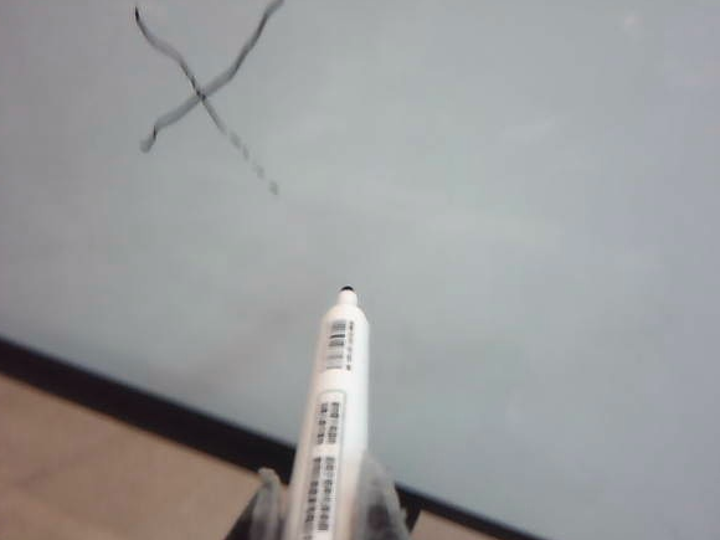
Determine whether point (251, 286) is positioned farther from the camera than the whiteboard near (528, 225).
yep
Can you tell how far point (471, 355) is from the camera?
343 mm
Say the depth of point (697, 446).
313 mm
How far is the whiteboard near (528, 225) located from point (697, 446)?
157 mm
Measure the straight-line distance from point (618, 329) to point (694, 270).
49 mm
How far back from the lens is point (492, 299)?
326 mm
